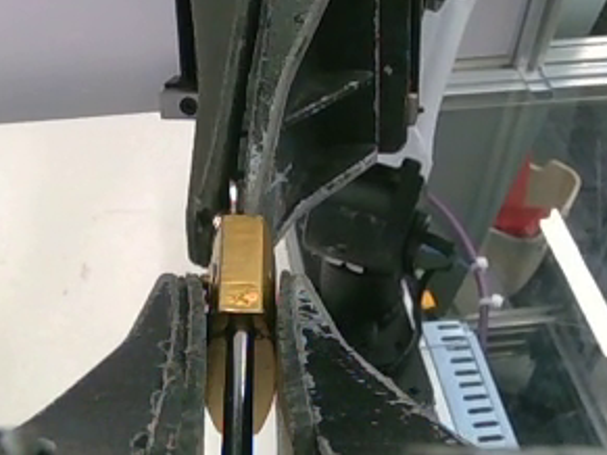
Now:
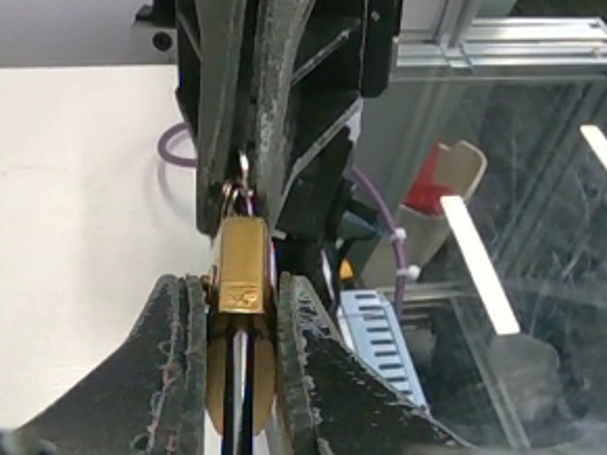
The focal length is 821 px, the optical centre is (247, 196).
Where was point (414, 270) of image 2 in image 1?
[496, 298]
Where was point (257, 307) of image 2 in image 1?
moved
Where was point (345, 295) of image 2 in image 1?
[427, 325]
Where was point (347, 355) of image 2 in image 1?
on the gripper
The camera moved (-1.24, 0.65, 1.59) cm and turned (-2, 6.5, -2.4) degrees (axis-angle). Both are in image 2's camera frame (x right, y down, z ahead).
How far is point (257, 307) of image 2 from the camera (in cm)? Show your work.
Match in image 1: it moved, so can't triangulate
Depth ≈ 12.8 cm
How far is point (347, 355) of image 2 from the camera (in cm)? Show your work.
Match in image 1: it moves with the camera, so can't triangulate
Depth ≈ 10.2 cm
